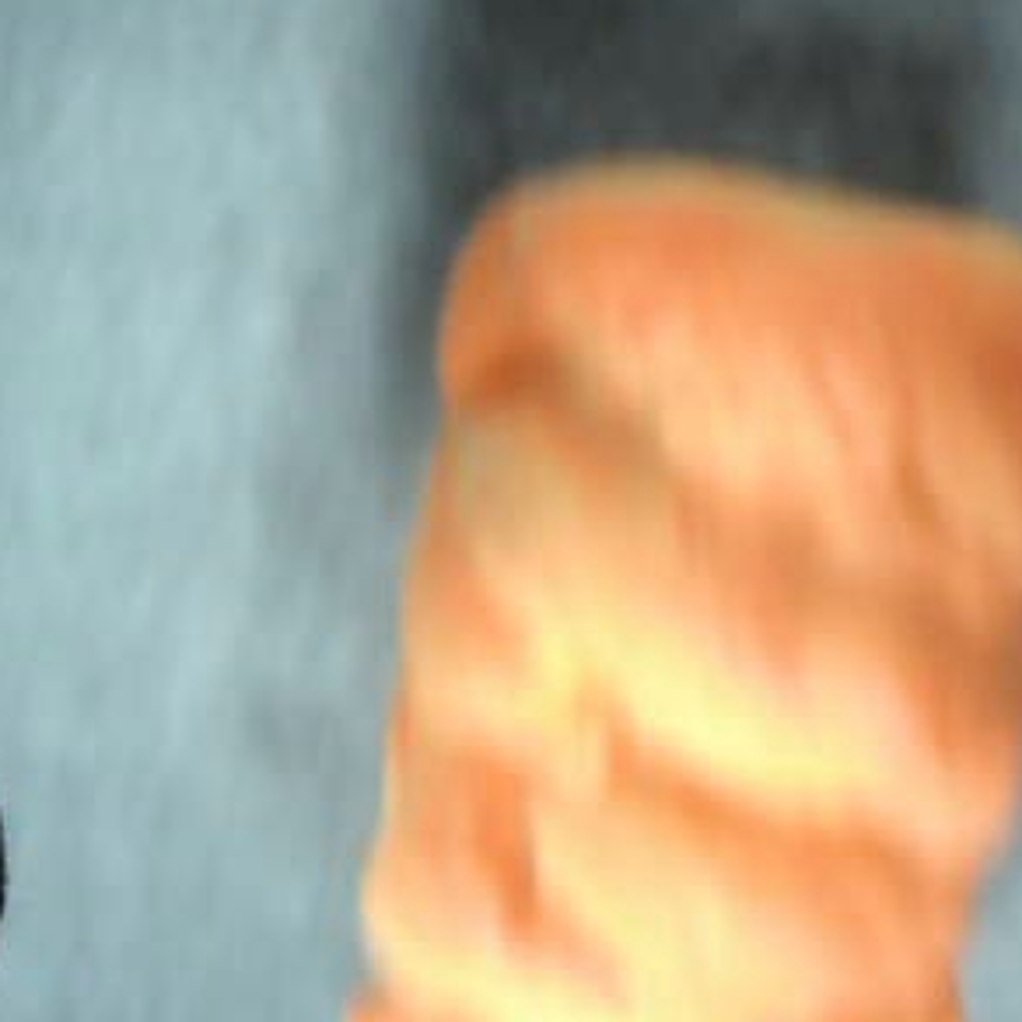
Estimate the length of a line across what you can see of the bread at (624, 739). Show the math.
Real span ≈ 5.4 cm
Endpoints: (395, 707), (1018, 796)
Span in the image = √((1018 − 395)² + (796 − 707)²) = 629 px
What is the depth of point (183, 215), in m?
0.16
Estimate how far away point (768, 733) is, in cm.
12.0
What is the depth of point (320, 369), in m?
0.17
